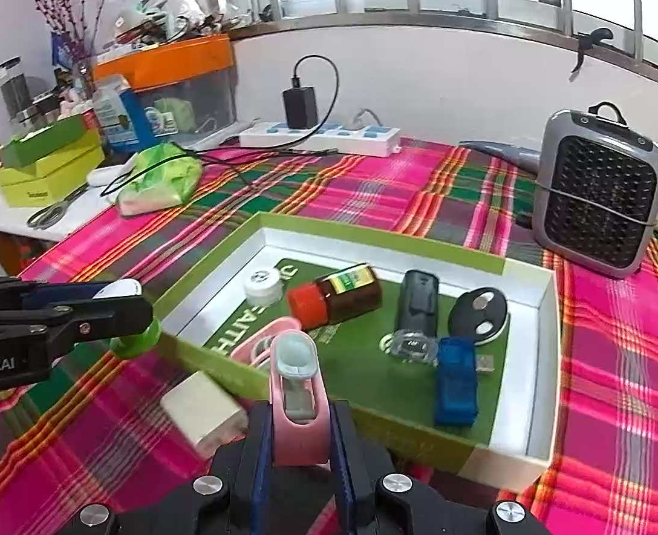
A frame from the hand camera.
Question: is the pink clip near [299, 406] nearer to camera compared to the spot at pixel [76, 110]
1) Yes
2) No
Answer: 1

Question: is the spot at pixel [26, 397] nearer to camera compared to the spot at pixel [37, 534]
1) Yes
2) No
Answer: 2

Question: is the white charger near [205, 413] nearer to camera compared to the spot at pixel [312, 228]
1) Yes
2) No
Answer: 1

